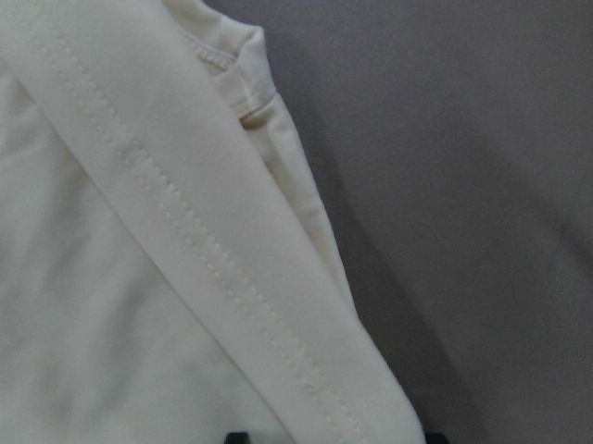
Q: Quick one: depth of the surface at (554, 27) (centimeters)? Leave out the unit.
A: 14
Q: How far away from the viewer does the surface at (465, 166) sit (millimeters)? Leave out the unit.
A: 139
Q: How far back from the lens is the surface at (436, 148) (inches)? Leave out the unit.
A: 5
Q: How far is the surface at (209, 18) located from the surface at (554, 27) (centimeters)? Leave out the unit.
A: 11
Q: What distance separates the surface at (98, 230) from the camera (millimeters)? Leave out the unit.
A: 142
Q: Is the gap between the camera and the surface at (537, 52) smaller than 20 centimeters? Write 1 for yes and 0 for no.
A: 1
